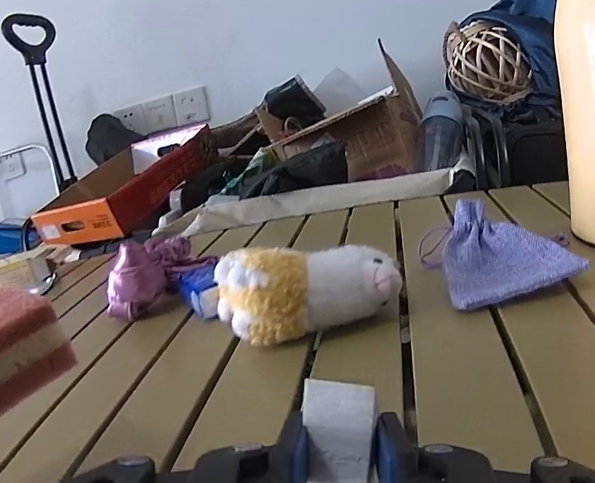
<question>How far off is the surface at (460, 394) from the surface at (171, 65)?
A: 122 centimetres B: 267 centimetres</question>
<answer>A</answer>
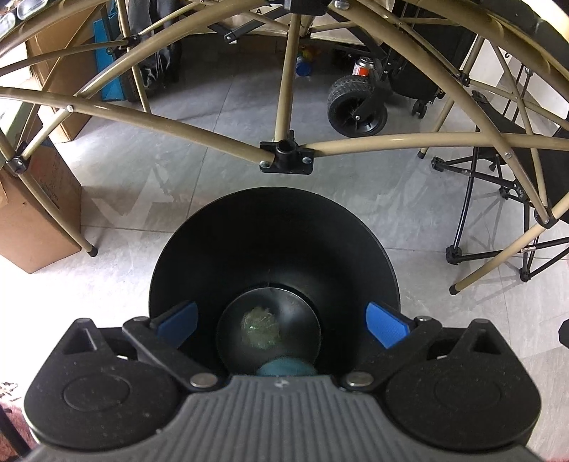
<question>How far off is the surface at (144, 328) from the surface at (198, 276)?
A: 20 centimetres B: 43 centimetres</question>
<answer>A</answer>
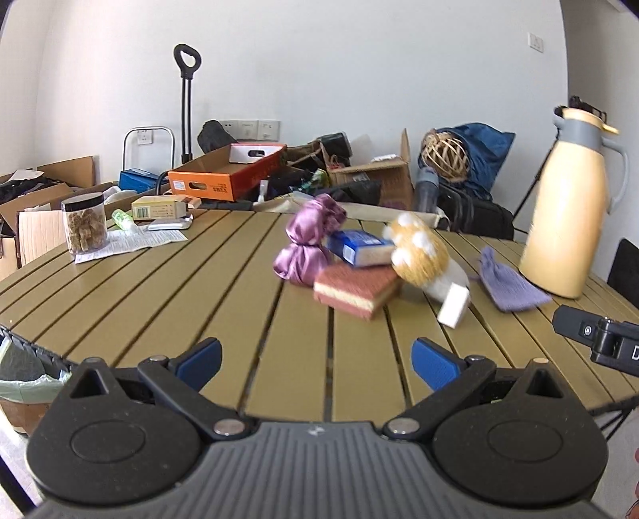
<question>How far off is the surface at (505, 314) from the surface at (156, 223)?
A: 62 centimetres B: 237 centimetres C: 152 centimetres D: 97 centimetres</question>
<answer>A</answer>
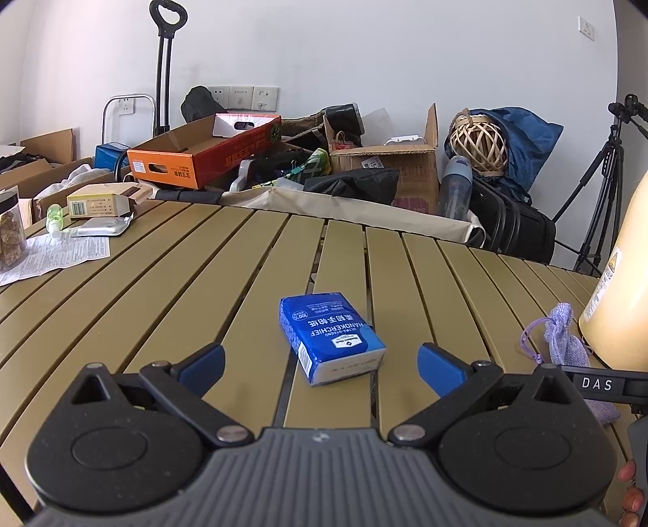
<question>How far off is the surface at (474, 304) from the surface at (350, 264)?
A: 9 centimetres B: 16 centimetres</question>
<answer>B</answer>
